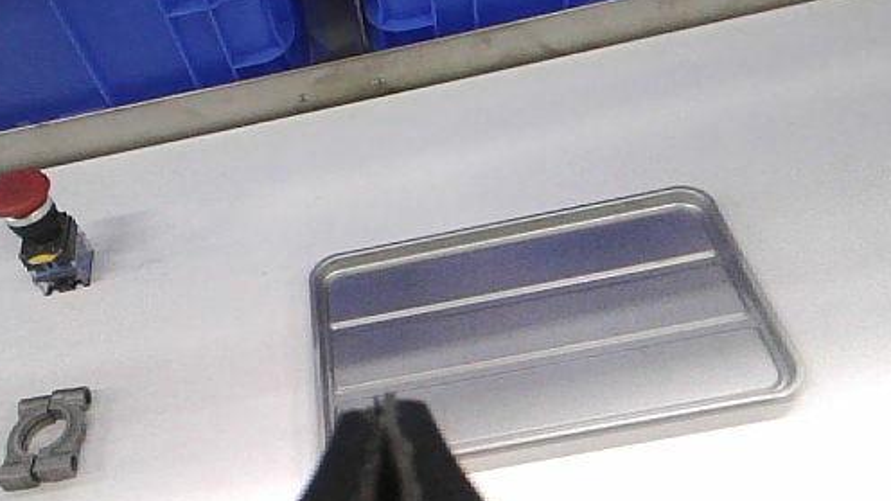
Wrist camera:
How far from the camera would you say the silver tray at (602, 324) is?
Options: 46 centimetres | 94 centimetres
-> 46 centimetres
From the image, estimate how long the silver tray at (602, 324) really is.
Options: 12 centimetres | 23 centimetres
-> 23 centimetres
